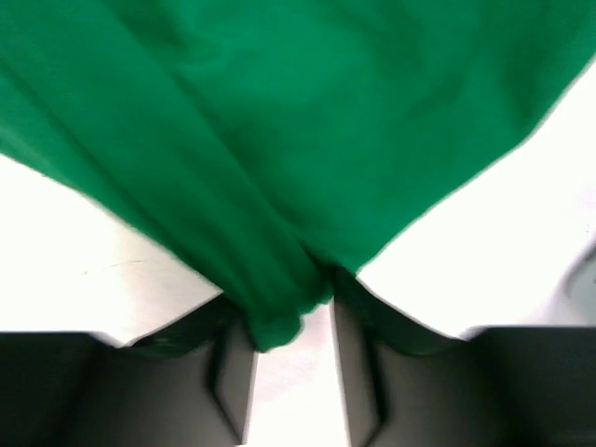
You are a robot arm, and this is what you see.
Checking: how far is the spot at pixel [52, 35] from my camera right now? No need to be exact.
approx. 0.10 metres

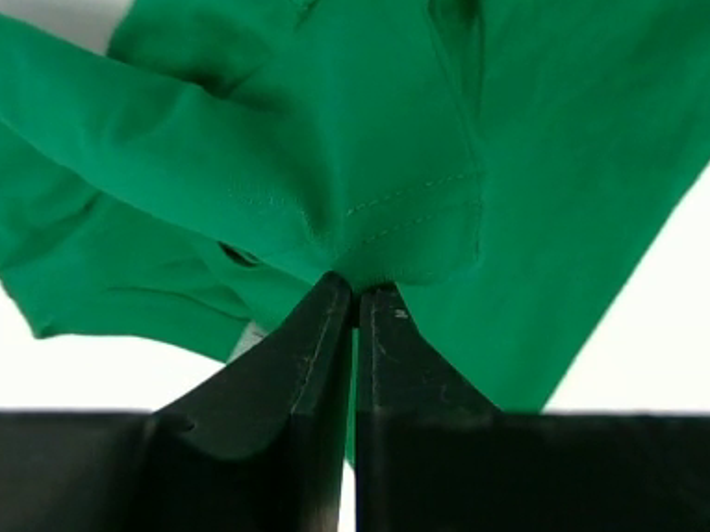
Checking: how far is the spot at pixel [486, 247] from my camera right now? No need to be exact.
approx. 0.30 metres

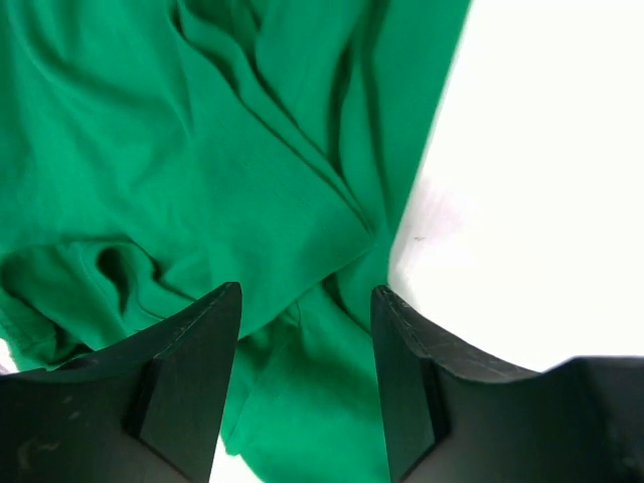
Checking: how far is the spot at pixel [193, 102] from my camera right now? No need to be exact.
approx. 0.19 metres

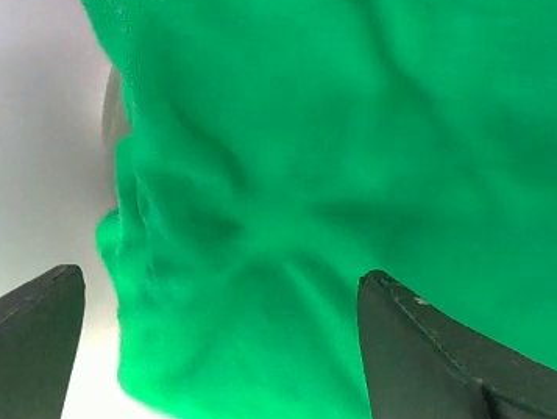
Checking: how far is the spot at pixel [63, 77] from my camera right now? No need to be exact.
approx. 0.24 metres

